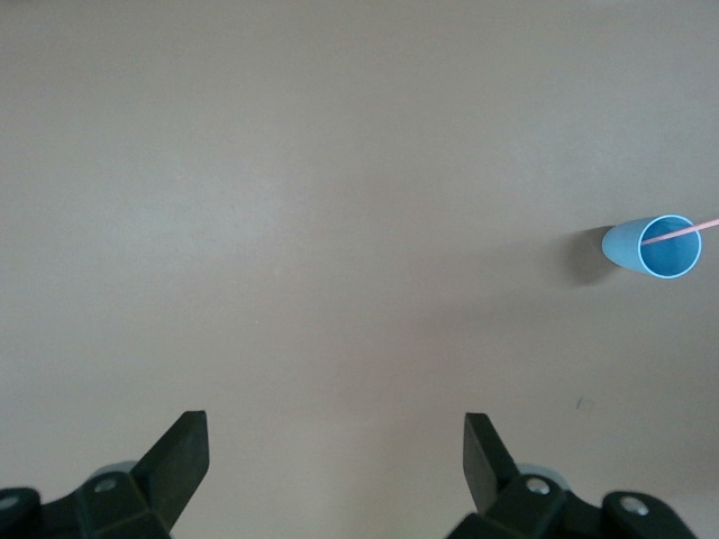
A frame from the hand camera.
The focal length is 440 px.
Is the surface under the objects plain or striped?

Plain

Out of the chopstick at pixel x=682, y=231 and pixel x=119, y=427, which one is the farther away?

pixel x=119, y=427

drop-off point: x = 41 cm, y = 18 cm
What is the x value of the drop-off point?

41 cm

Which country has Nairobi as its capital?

Nairobi is the capital of Kenya.

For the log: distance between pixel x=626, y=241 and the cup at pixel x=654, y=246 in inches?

about 3.0 in

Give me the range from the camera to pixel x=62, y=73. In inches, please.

about 23.4 in

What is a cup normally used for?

Holding drinks

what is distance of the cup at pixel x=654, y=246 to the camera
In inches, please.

about 23.9 in

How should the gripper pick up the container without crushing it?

Grip its sides gently

